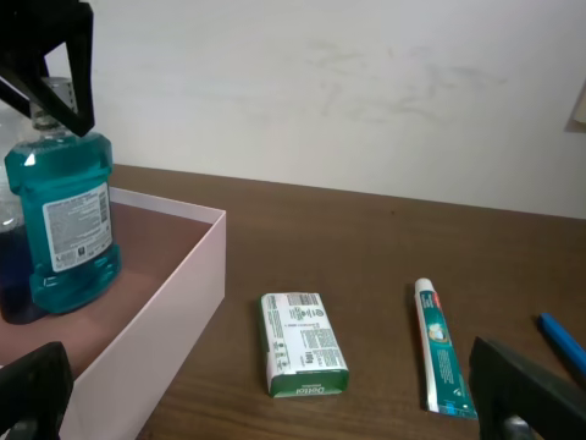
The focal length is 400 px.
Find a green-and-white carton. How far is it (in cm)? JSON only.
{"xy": [305, 362], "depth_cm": 28.1}
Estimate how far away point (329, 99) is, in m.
0.567
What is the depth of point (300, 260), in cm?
44.5
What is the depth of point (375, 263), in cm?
44.9
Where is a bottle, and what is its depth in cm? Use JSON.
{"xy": [59, 165], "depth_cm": 26.6}
